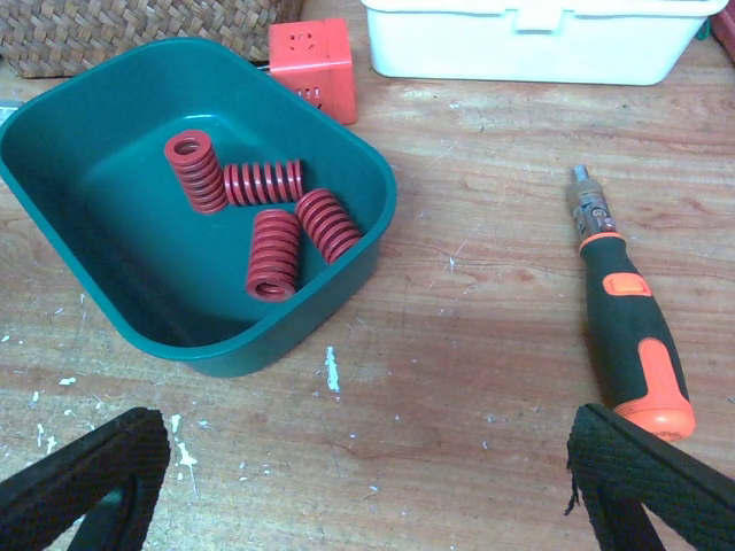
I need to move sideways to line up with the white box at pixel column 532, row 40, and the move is thirteen centimetres to the right.
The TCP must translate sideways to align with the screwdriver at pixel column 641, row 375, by thirteen centimetres to the right.
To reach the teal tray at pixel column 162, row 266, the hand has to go left.
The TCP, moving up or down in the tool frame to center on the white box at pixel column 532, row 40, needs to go eight centimetres up.
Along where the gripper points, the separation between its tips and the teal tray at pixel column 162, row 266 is nineteen centimetres.
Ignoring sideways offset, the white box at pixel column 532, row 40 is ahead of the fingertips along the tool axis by thirty-two centimetres.
